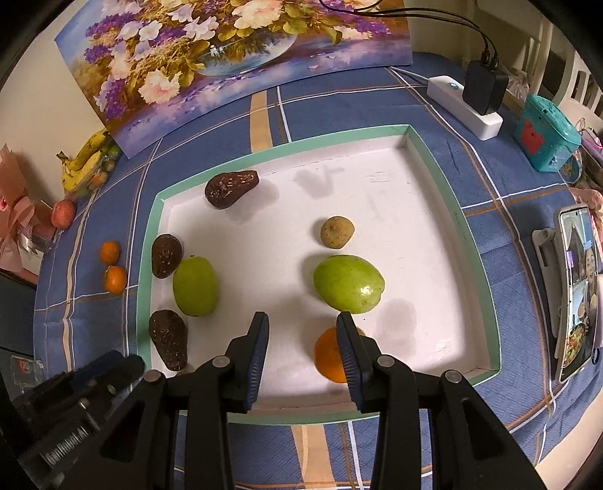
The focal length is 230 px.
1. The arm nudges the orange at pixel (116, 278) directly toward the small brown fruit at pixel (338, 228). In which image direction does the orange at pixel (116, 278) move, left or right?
Right
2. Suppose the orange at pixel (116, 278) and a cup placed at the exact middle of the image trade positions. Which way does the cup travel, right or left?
Left
